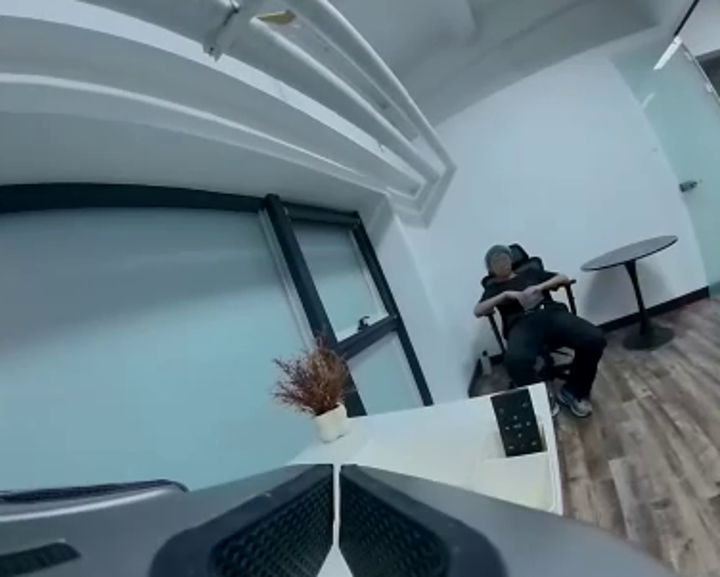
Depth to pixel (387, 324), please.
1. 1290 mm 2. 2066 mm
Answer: 2
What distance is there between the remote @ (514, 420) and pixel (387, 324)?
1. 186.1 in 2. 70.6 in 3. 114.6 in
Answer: 2
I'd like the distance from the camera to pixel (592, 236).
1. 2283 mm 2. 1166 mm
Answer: 1
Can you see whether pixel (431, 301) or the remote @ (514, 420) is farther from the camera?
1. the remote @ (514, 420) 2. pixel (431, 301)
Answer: 2
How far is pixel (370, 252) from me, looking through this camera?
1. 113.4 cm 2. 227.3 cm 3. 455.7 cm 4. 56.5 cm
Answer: 2
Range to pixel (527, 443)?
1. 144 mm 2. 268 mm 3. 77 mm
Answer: 2
